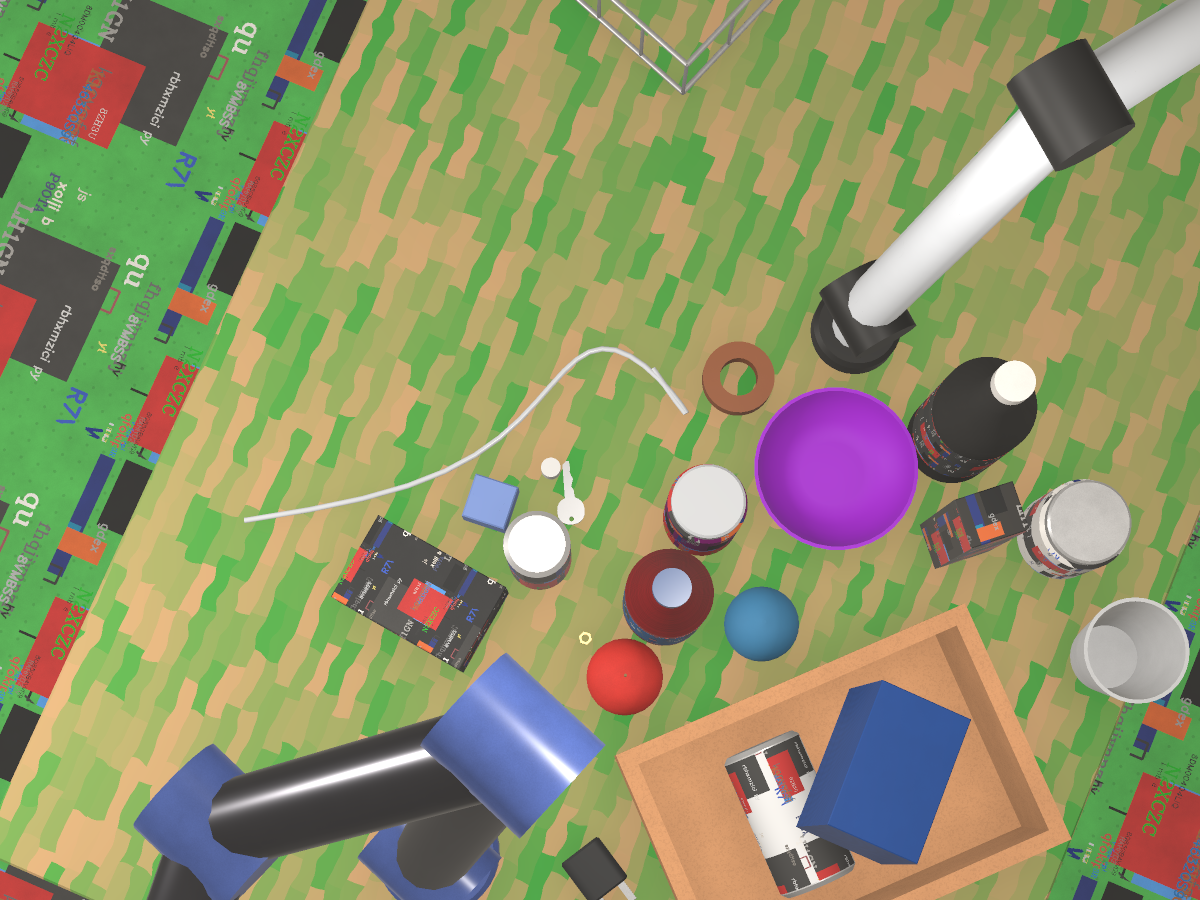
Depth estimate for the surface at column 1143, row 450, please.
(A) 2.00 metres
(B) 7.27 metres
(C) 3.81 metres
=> A
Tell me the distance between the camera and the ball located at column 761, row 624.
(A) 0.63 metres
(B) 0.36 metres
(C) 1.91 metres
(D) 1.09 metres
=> C
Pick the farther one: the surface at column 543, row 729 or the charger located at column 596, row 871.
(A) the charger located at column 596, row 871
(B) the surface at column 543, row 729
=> A
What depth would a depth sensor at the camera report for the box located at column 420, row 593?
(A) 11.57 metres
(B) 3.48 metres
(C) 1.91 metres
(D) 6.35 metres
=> C
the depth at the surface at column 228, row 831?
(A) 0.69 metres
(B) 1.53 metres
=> B
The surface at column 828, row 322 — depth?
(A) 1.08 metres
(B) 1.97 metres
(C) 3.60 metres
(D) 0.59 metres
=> B
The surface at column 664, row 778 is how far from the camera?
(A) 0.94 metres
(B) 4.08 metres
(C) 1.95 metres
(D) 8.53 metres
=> C
